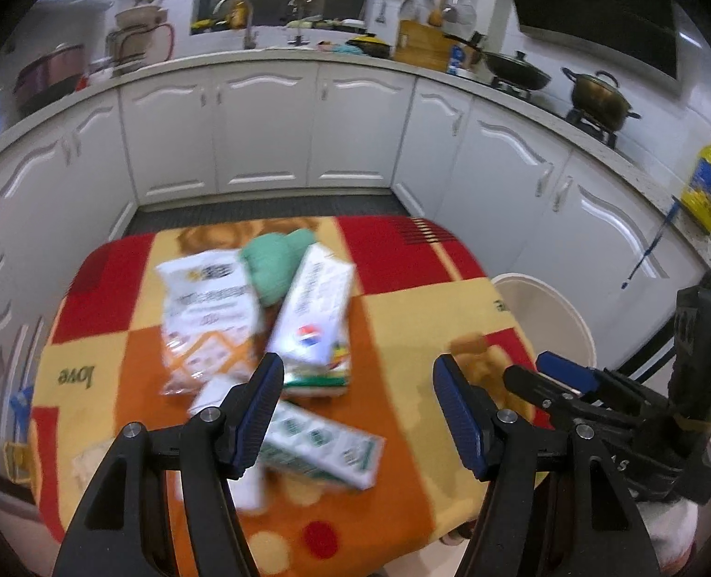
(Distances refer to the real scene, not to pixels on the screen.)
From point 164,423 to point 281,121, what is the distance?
1275mm

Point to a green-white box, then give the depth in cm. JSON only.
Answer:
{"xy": [322, 445], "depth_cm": 15.1}

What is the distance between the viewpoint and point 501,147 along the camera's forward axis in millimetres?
735

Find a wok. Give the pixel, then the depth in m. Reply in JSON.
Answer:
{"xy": [518, 71], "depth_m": 0.758}

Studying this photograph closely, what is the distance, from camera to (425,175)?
118.7 cm

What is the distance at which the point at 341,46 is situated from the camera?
97.2 centimetres

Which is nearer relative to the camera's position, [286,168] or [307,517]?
[307,517]

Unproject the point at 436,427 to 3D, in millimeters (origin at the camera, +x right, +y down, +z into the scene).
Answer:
(69, 118, 217)

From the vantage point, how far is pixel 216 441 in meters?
0.067

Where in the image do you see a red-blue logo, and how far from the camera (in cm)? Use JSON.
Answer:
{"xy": [309, 335], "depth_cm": 21.0}

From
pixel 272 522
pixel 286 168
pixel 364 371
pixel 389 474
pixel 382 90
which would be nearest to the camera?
pixel 272 522

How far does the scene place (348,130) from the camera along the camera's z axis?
122.4 cm

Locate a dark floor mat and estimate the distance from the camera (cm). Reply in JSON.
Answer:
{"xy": [269, 206], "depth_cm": 133.5}

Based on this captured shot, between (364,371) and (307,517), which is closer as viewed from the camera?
(307,517)

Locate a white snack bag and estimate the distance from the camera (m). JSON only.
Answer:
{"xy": [206, 308], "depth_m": 0.214}

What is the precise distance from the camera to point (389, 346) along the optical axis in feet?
0.881

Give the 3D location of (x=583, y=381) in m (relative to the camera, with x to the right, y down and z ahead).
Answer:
(0.174, 0.070, 0.158)

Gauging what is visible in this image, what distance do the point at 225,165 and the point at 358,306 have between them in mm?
1231

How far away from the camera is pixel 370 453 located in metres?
0.153

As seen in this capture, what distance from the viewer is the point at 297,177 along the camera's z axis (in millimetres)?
1345

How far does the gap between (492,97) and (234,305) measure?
36.76 inches

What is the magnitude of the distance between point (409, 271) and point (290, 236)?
148mm

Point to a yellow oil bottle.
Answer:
(706,187)
